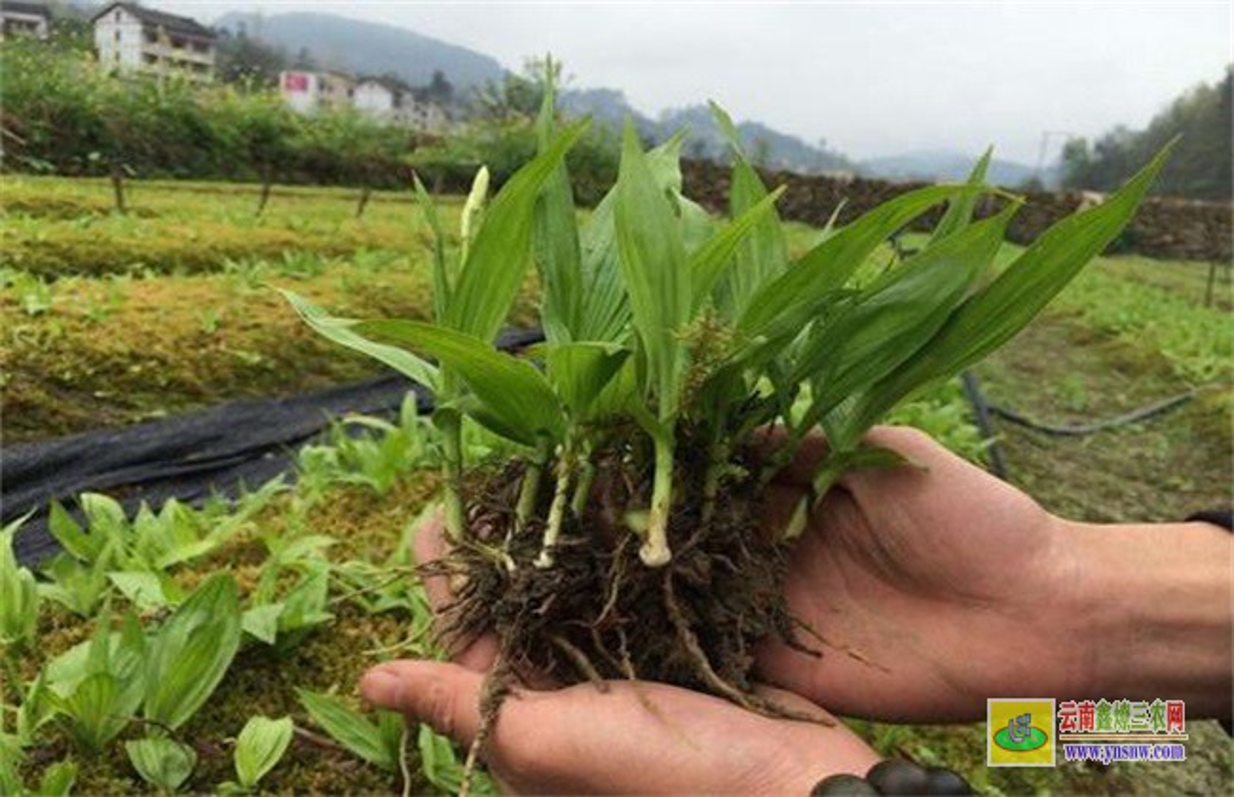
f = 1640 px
How far from the camera would you say the root located at (697, 651) is (millimetres)? Answer in a sentence.

The camera sees the root located at (697, 651) at a depth of 555 millimeters.

Where along the depth axis is the green leaf located at (1003, 302), counting from the camera (millimetres)? Answer in a sentence.

From the look of it, the green leaf located at (1003, 302) is 551 millimeters from the camera.

distance the root located at (697, 651) and the clump of seedlings located at (684, 395)
Answer in millimetres. Answer in a sentence.

The 3D distance between the root located at (697, 651) and the clump of seedlings located at (684, 395) comes to 87 millimeters.

